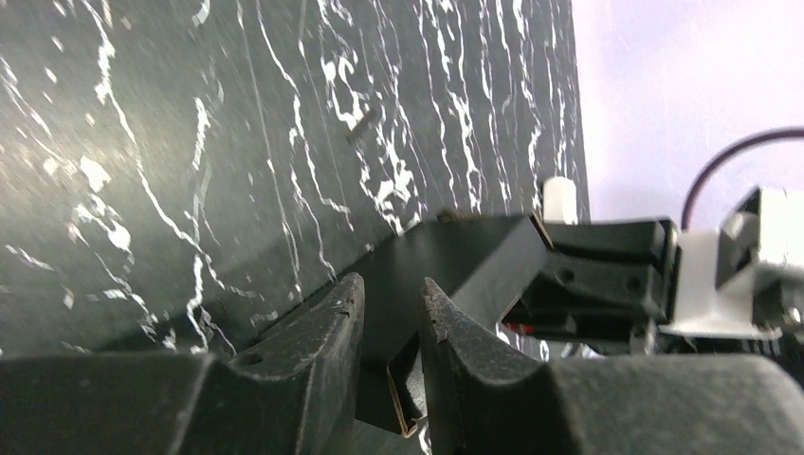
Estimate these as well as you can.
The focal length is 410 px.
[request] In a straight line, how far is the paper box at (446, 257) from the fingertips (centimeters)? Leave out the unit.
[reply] 5.9
